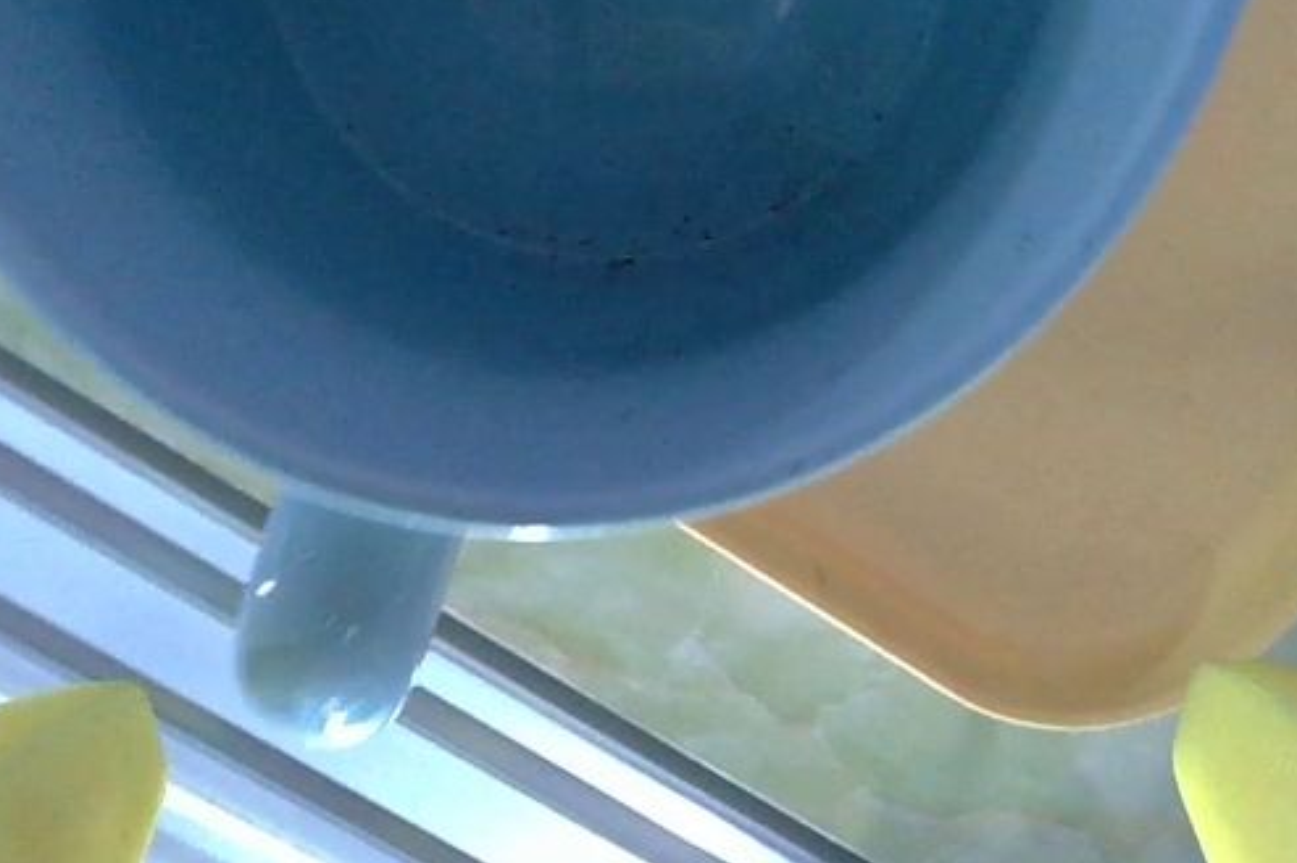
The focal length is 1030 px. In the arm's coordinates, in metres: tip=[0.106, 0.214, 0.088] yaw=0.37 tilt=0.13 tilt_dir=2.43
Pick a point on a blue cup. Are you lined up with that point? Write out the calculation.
Blue cup: at (556, 109)
Spot straight below the gripper: (691, 397)
Offset right in the picture ≈ -0.018 m
Offset up in the picture ≈ 0.048 m
Picture right, in the arm's axes = (cos(yaw), sin(yaw)) = (cos(0.37), sin(0.37)) = (0.932, 0.362)
Picture up, in the arm's axes = (-sin(yaw), cos(yaw)) = (-0.362, 0.932)
Move = offset right · picture right + offset up · picture up = -0.018 · (0.932, 0.362) + 0.048 · (-0.362, 0.932) = (-0.034, 0.038) m
Target = tip + move = (0.106, 0.214) + (-0.034, 0.038) = (0.072, 0.252) m
Distance to move = √((-0.034)² + 0.038²) = 0.051 m
Lined up (within 0.02 m)? 0.051 ≥ 0.02, so no
